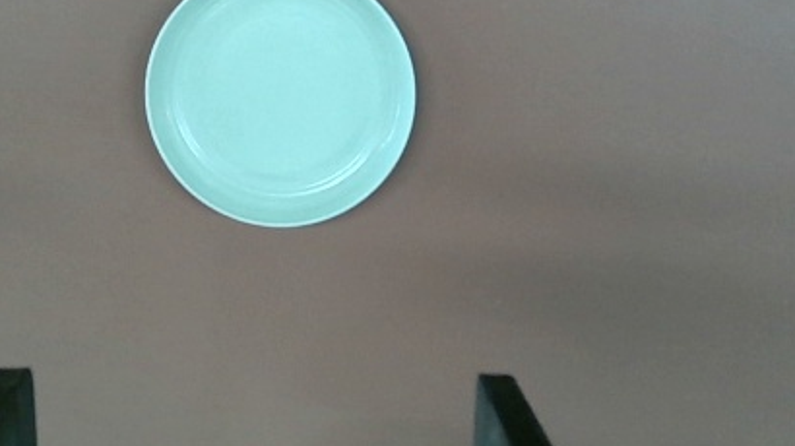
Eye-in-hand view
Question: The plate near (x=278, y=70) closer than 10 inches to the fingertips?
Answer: No

